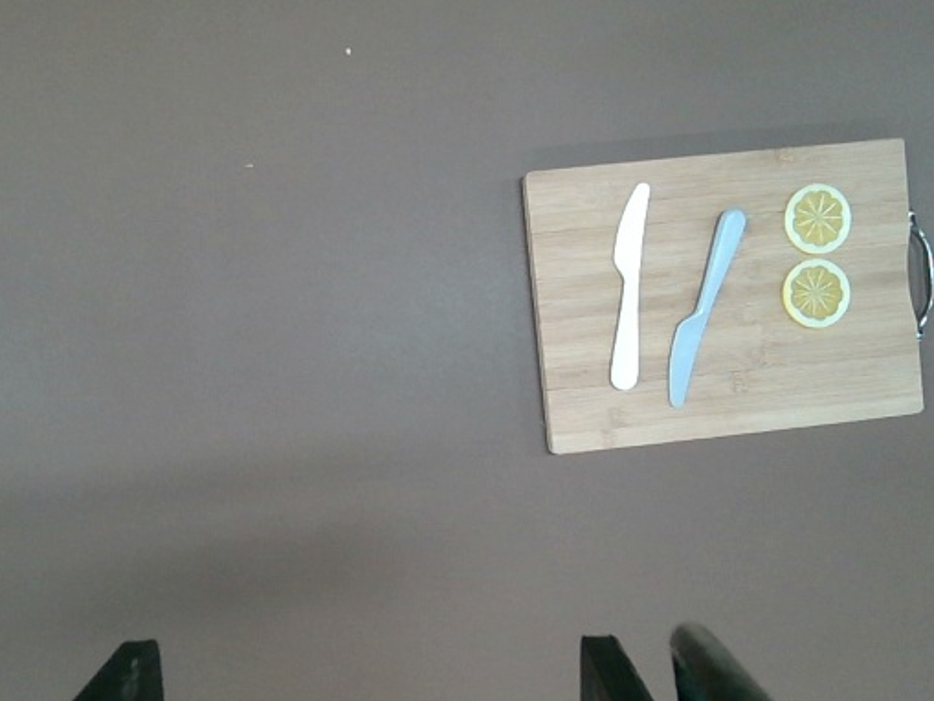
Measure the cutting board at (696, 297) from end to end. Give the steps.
True span: about 32.4 cm
Edges: (534, 313), (907, 278)
Apparent span = sqrt((907 - 534)^2 + (313 - 278)^2) = 375 px
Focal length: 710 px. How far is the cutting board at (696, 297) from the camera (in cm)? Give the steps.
Distance from the camera = focal length * true span / apparent span = 710 * 32.4 / 375 = 61.3 cm
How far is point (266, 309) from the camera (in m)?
0.596
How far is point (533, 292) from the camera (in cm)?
59.6
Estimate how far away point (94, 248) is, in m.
0.590
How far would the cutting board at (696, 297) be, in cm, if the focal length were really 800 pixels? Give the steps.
Distance from the camera = focal length * true span / apparent span = 800 * 32.4 / 375 = 69.1 cm
